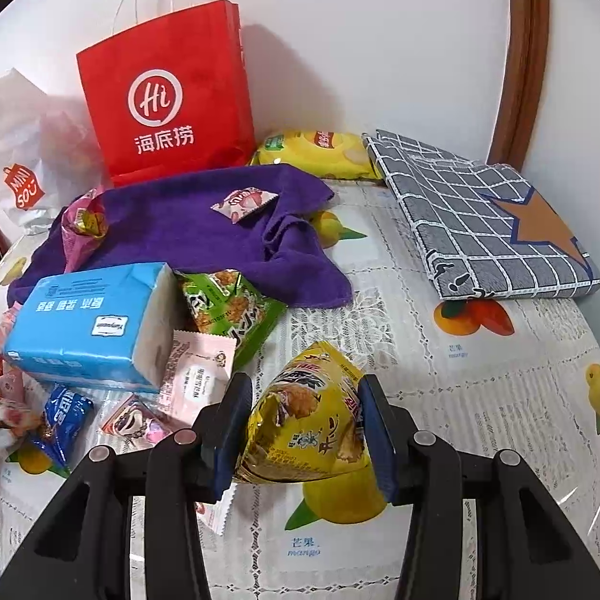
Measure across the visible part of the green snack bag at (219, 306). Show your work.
Real size ≈ 7.9 cm
Edge pixels: (179, 278), (266, 338)
Apparent size = √((266 - 179)² + (338 - 278)²) = 106 px
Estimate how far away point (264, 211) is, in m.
0.312
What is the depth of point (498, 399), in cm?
17.5
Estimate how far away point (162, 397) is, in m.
0.174
